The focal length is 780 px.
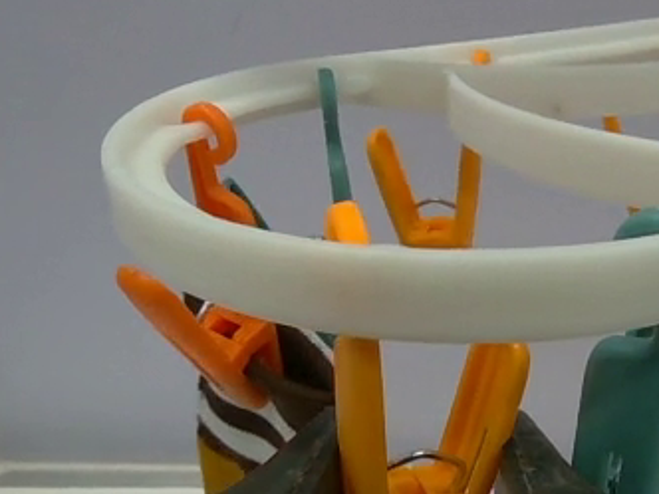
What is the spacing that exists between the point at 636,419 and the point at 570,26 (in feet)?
1.149

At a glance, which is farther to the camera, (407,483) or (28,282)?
(28,282)

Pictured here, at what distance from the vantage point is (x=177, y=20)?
0.470 meters

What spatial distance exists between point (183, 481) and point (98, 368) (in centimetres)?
11.4

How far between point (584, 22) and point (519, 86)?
28.1 centimetres

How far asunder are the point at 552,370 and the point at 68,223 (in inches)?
14.04

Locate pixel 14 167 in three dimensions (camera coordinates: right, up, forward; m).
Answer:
(-0.196, 0.048, 0.535)

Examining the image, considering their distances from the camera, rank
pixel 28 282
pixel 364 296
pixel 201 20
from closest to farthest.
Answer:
pixel 364 296 < pixel 201 20 < pixel 28 282

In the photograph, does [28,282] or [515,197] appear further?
[28,282]

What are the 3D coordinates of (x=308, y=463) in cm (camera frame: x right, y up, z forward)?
(-0.3, -3.2, 11.3)

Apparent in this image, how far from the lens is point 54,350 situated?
0.614 meters

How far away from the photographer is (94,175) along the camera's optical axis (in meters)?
0.531

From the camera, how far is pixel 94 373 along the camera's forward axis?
622 mm

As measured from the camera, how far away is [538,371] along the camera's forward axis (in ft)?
1.884

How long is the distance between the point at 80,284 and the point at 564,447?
0.390 meters

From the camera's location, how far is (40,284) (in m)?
0.582

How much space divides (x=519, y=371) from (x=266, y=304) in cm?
4.3

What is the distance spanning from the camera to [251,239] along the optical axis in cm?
10.2

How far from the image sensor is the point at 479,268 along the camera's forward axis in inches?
3.66

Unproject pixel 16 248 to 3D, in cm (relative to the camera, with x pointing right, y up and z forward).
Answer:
(-20.9, -0.4, 56.8)

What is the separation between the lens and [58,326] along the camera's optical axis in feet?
1.970

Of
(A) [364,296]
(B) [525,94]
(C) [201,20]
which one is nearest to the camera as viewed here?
(A) [364,296]
